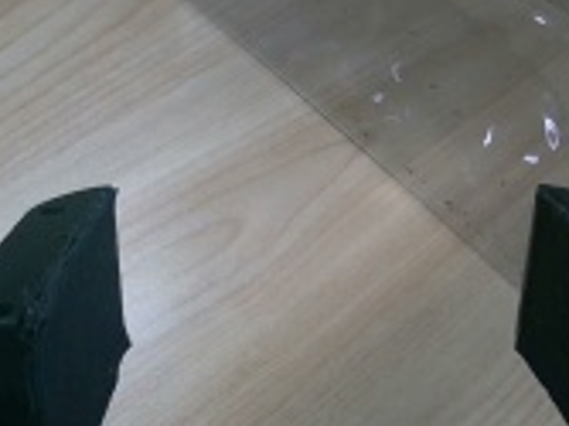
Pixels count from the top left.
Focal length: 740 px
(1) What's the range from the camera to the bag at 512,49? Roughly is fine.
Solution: 245 mm
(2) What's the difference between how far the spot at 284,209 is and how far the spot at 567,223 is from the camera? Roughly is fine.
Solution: 96 mm
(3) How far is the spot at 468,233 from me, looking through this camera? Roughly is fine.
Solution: 195 mm
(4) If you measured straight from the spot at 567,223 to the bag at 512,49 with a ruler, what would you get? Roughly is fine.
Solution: 161 mm
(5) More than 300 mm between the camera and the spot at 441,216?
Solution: No
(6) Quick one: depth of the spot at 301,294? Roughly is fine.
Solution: 178 mm
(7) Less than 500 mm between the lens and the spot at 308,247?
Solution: Yes
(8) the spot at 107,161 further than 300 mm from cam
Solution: No
